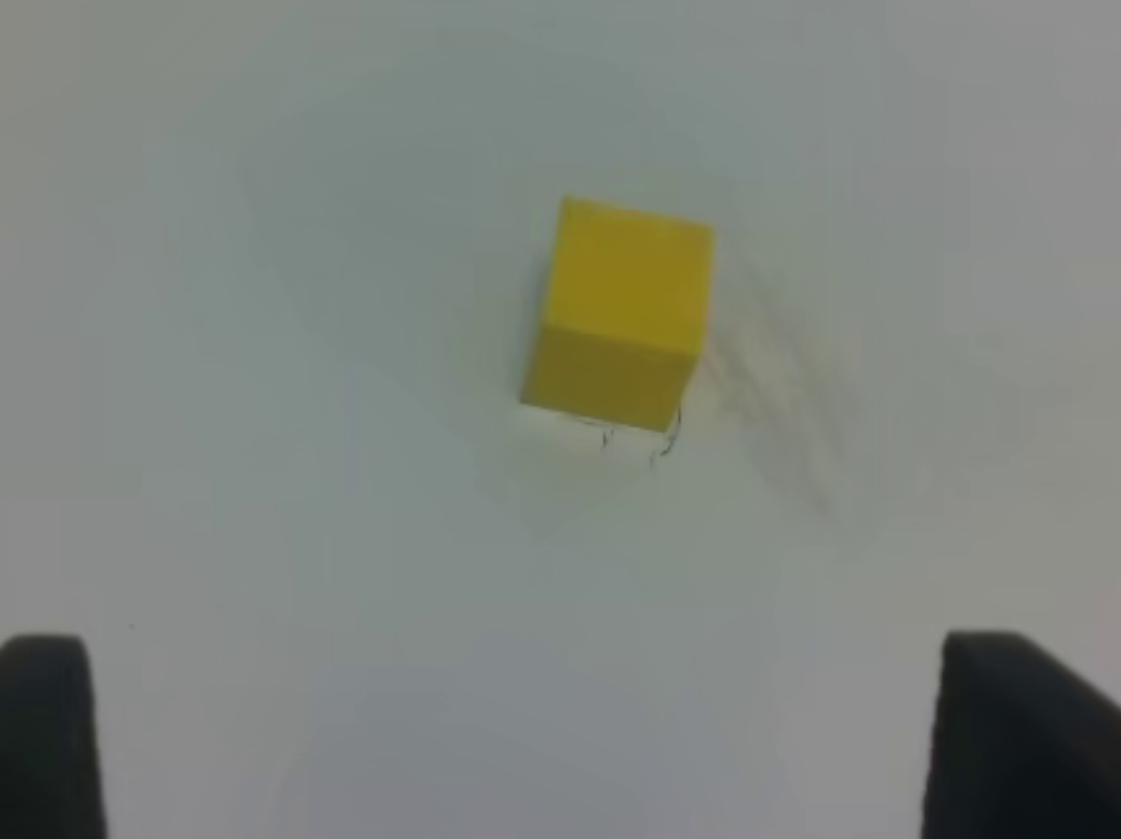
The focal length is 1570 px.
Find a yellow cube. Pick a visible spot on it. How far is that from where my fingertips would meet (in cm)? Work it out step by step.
Where the fingertips would meet: at (530, 685), depth: about 12.4 cm
Yellow cube: at (620, 337), depth: about 36.0 cm
Forward = object depth - fingertip depth = 36.0 - 12.4 = 23.6 cm
Right of the fingertips: about 2.7 cm
Down from the fingertips: about -2.2 cm
Distance = sqrt(forward^2 + right^2 + down^2) = sqrt(23.6^2 + 2.7^2 + (-2.2)^2) = 23.9 cm
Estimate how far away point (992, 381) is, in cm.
41.7
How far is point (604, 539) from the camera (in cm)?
38.0
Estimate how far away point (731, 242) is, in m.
0.432
